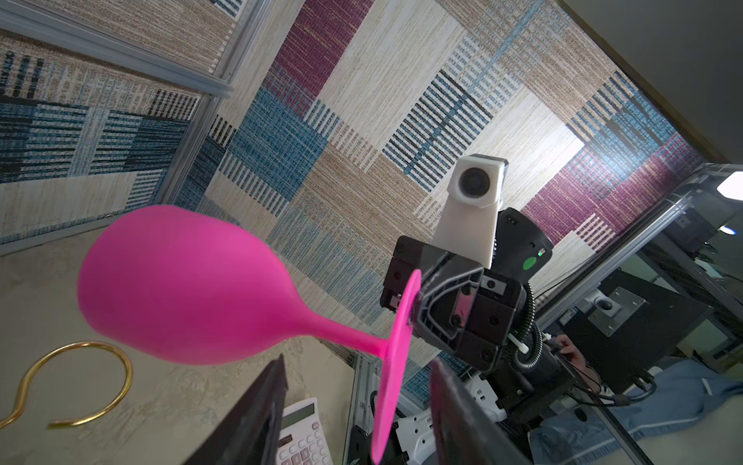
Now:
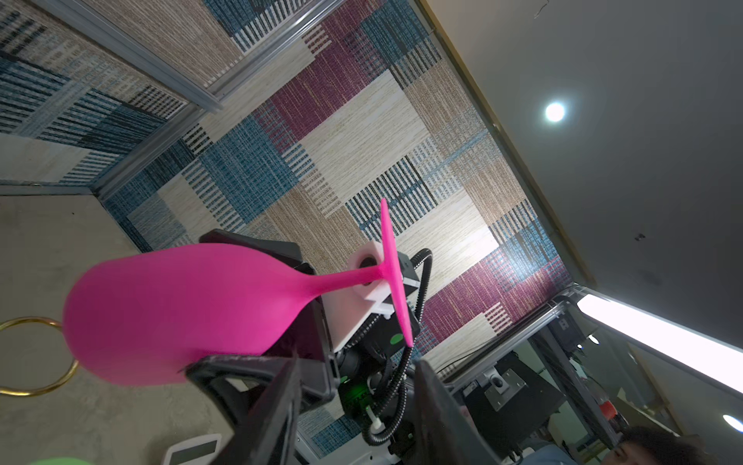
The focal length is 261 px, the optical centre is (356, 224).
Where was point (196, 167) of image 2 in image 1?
[228, 159]
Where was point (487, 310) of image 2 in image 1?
[579, 227]
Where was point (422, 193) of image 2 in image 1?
[470, 109]
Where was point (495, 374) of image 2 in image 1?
[600, 297]
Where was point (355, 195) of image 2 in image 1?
[391, 137]
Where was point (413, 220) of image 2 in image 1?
[465, 145]
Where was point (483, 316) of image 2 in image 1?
[574, 235]
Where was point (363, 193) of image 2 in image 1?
[400, 132]
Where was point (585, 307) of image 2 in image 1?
[734, 190]
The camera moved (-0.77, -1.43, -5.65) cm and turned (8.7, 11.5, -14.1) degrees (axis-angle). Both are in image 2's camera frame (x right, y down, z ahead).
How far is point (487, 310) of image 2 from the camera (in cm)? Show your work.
In image 1: (579, 227)
Lens distortion: small
Corrected for the turn = (579, 227) rotated by (-8.7, -11.5, 14.1) degrees = (495, 307)
Shift in x = 495 - 487 = 8 px, too small to triangulate
Estimated depth: about 78.8 cm
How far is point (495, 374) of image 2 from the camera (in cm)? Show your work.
In image 1: (600, 297)
Lens distortion: small, but non-square pixels can throw off triangulation
Estimated depth: about 77.9 cm
